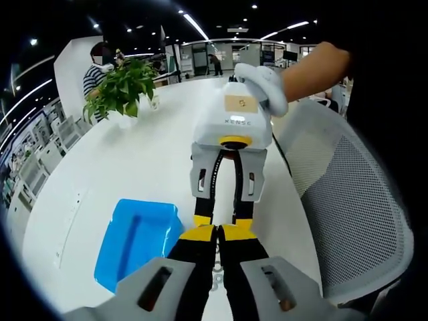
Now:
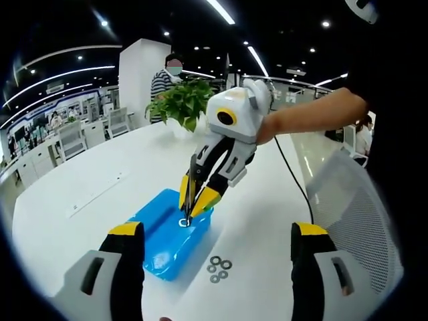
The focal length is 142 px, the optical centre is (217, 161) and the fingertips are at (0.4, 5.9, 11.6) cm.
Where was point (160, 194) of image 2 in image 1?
[116, 210]
